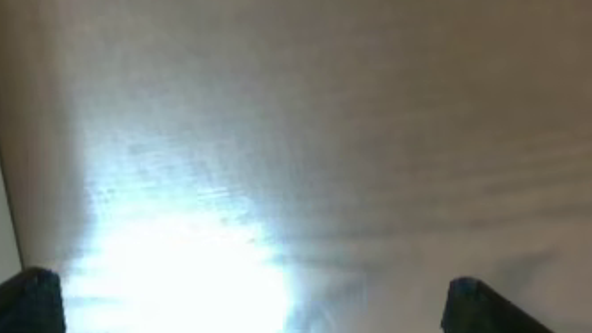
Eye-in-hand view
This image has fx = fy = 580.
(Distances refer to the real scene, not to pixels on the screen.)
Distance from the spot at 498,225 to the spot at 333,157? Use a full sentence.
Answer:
Between the spot at 333,157 and the spot at 498,225, the distance is 3.0 in.
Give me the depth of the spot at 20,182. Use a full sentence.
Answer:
As far as I can tell, the spot at 20,182 is 9.0 in from the camera.
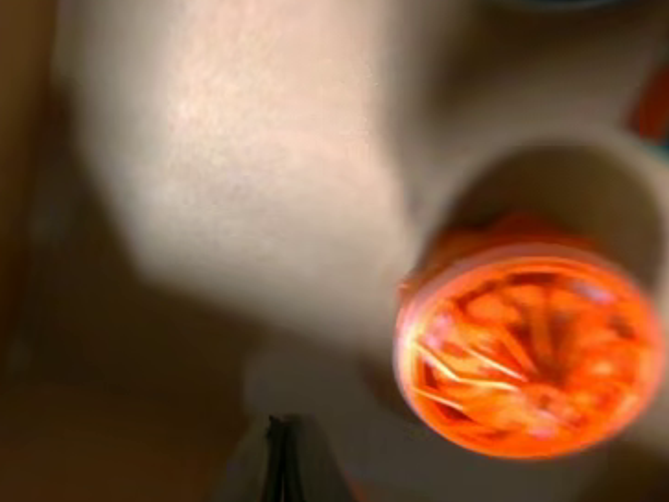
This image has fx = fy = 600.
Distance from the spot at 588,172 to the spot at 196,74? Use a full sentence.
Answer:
Between the spot at 196,74 and the spot at 588,172, the distance is 3.5 in.
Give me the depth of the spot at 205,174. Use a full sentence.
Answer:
As far as I can tell, the spot at 205,174 is 5.5 in from the camera.
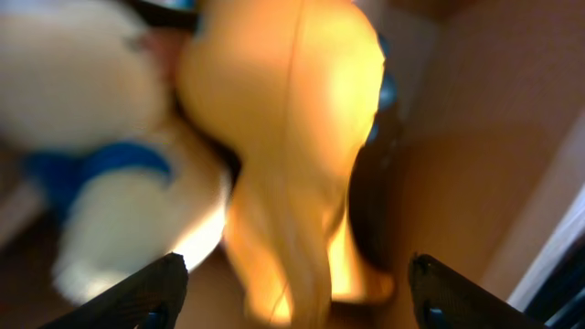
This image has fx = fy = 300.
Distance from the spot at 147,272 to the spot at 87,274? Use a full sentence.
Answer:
Between the spot at 87,274 and the spot at 147,272, the distance is 1.6 in.
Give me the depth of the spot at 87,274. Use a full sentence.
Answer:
As far as I can tell, the spot at 87,274 is 4.0 in from the camera.
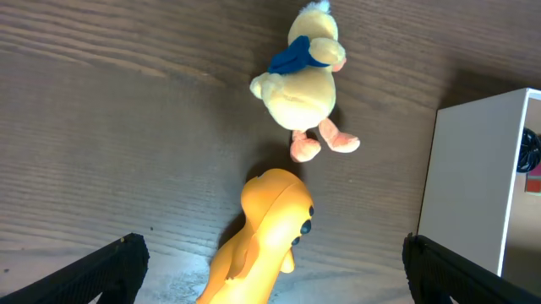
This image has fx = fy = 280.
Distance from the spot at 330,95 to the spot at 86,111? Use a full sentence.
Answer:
Between the spot at 86,111 and the spot at 330,95, the distance is 9.4 in.
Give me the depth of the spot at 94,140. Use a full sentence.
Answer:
As far as I can tell, the spot at 94,140 is 10.7 in from the camera.
